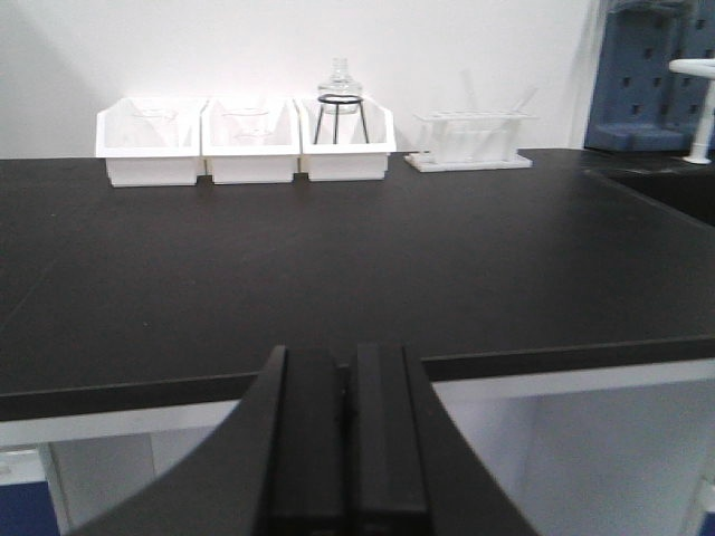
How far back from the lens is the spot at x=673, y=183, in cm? 102.7 cm
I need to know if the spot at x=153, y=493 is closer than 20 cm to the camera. Yes
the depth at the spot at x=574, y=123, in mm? 1177 mm
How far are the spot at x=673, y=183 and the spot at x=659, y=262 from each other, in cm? 48.9 cm
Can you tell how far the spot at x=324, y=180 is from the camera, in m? 0.922 m
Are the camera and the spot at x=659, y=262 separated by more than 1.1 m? No
